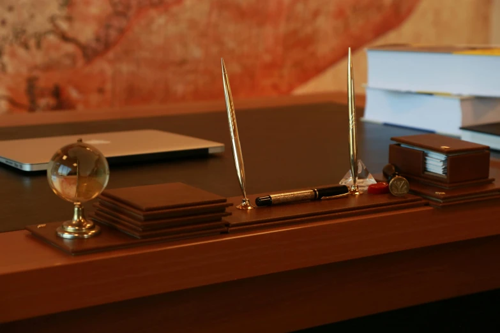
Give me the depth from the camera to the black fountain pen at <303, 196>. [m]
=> It's 1.714 metres away.
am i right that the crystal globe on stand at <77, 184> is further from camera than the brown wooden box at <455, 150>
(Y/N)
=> N
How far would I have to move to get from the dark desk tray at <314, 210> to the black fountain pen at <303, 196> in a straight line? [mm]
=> About 57 millimetres apart.
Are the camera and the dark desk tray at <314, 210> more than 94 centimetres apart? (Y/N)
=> Y
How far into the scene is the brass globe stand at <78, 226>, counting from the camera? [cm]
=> I'd say 152.9 centimetres.
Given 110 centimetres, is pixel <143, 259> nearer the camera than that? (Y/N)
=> N
